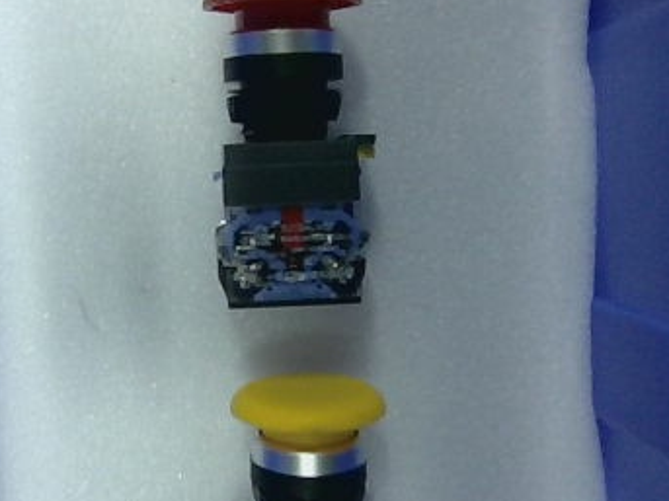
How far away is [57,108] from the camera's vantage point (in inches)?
9.20

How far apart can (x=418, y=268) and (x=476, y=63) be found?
0.184 feet

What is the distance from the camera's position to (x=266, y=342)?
244 millimetres

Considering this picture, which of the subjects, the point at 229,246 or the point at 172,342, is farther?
the point at 172,342

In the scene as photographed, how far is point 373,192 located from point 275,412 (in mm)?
65

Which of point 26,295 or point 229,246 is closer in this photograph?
point 229,246

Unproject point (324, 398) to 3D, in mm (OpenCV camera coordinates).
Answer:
(-3, 37, 225)

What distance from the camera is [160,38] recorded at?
23.5 centimetres

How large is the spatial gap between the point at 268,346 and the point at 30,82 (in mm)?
94

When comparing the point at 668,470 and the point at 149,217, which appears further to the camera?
the point at 149,217

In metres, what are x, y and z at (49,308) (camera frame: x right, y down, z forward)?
(-0.076, 0.016, 0.237)

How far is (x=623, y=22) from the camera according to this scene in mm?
224

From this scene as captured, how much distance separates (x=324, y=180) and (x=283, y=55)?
3.0 cm

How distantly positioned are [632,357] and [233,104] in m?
0.114

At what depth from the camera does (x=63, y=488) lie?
241 millimetres

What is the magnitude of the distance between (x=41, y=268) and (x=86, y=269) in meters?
0.012

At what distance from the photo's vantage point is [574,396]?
0.817ft

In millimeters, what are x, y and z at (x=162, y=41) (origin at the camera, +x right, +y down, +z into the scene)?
(-45, -55, 235)

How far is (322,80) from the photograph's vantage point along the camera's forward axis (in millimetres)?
214

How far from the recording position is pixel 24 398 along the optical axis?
0.781 feet

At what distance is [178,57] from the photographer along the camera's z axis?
9.29 inches
